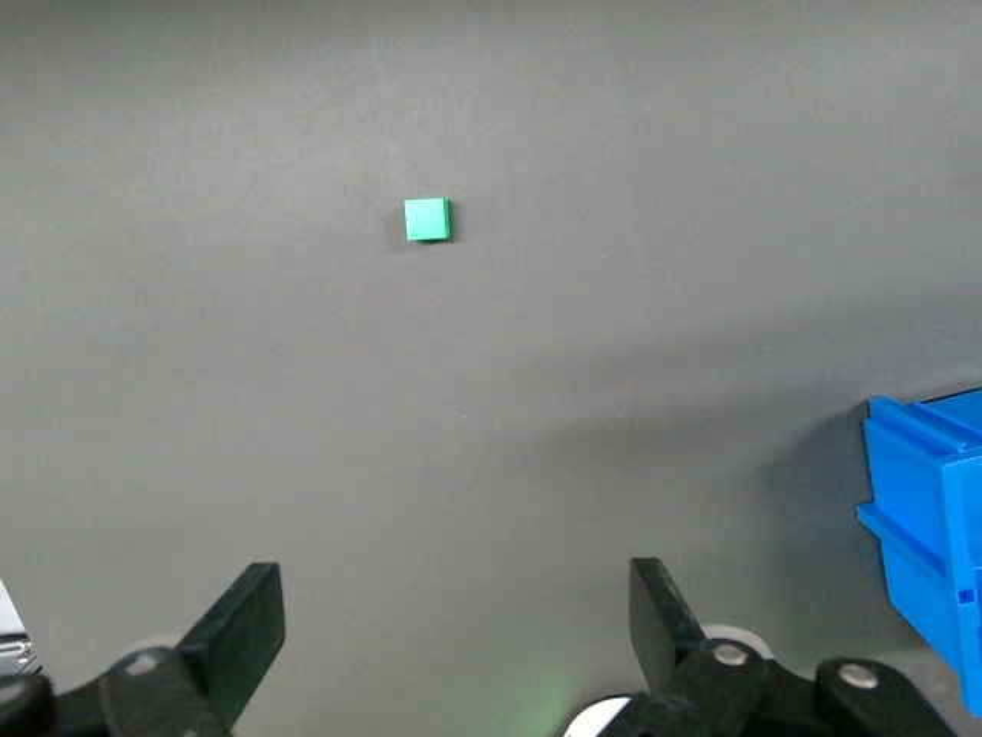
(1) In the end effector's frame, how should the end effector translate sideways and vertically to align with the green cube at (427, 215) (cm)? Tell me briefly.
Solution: Shift 5.4 cm to the left and 17.5 cm up.
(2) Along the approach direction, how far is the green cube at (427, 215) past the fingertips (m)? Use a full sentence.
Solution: The green cube at (427, 215) lies ahead of the gripper tips, along the gripper axis, by 0.402 m.
